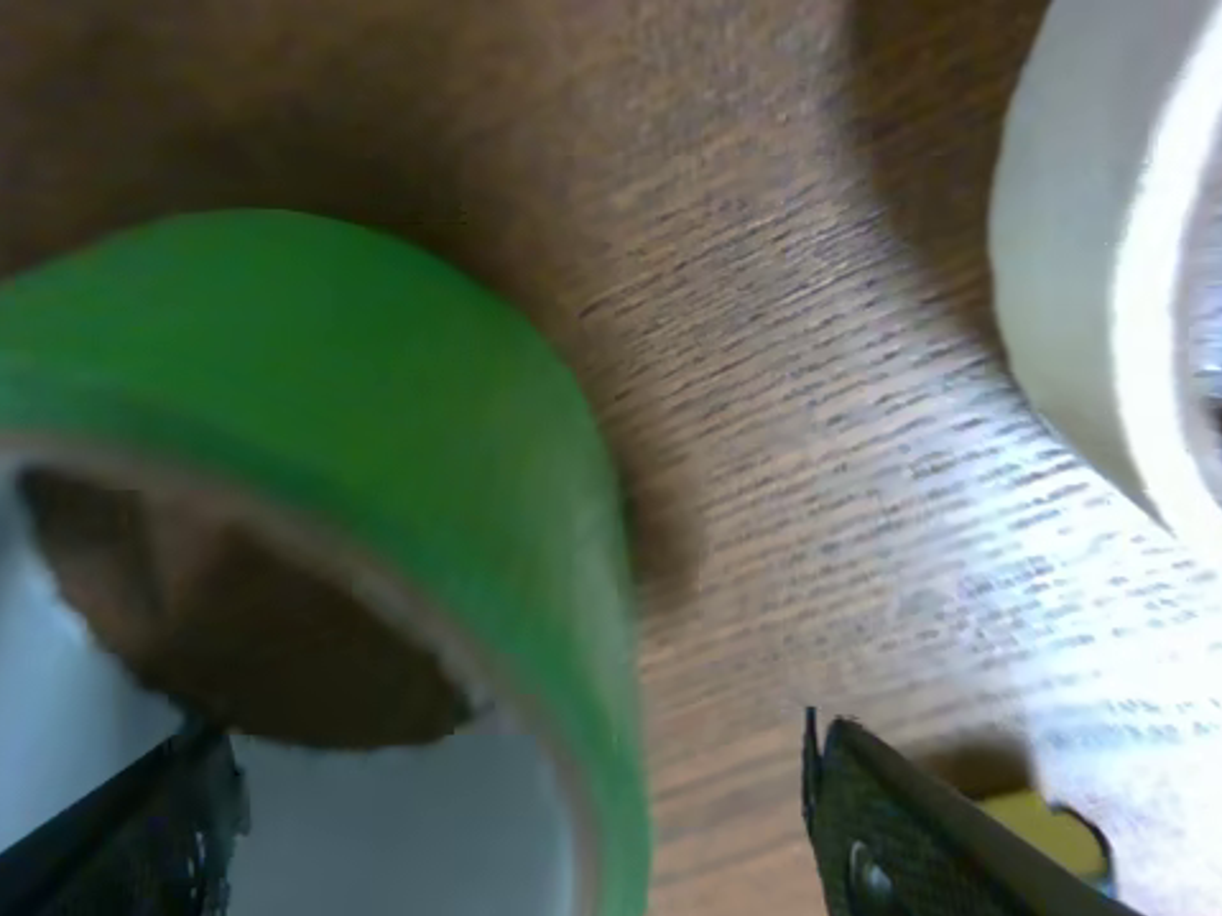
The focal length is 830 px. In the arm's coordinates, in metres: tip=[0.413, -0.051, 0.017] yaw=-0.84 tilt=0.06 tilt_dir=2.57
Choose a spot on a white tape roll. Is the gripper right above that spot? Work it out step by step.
White tape roll: pixel (1111, 281)
Where the gripper would land: (538, 620)
Offset right in the picture ≈ 0.049 m
Offset up in the picture ≈ 0.056 m
Picture right, in the arm's axes = (cos(yaw), sin(yaw)) = (cos(-0.84), sin(-0.84)) = (0.667, -0.745)
Picture up, in the arm's axes = (-sin(yaw), cos(yaw)) = (0.745, 0.667)
Move = offset right × picture right + offset up × picture up = 0.049 × (0.667, -0.745) + 0.056 × (0.745, 0.667) = (0.074, 0.001) m
Target = tip + move = (0.413, -0.051) + (0.074, 0.001) = (0.487, -0.050) m
Length of the move = √(0.074² + 0.001²) = 0.074 m
Lined up (within 0.02 m)? 0.074 ≥ 0.02, so no
